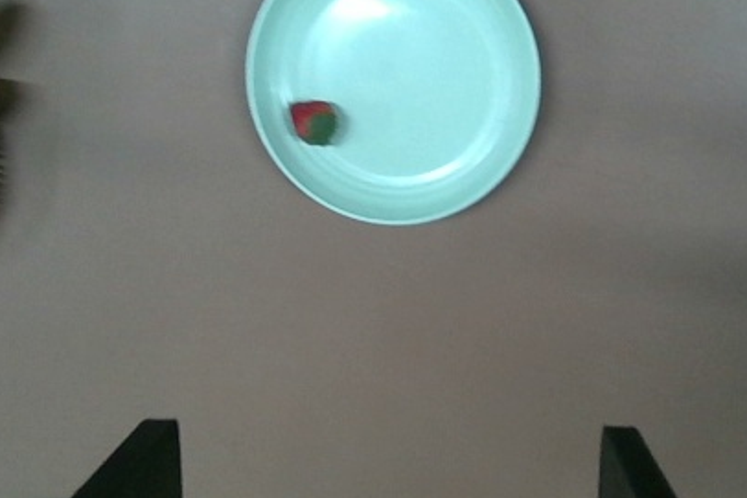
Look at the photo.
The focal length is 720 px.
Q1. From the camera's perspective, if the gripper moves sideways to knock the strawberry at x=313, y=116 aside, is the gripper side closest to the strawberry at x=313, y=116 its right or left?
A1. left

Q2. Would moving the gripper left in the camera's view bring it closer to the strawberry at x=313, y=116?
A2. yes

